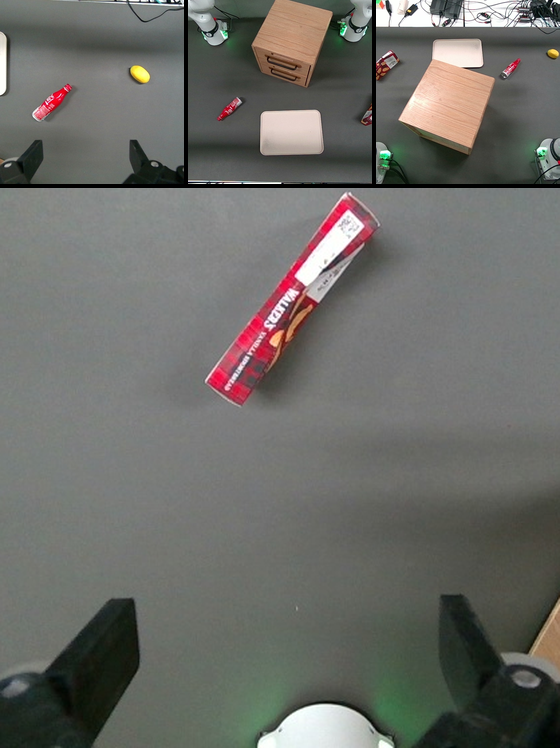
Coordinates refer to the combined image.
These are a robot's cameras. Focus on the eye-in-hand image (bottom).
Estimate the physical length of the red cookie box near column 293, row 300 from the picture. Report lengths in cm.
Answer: Roughly 21.3 centimetres at its longest.
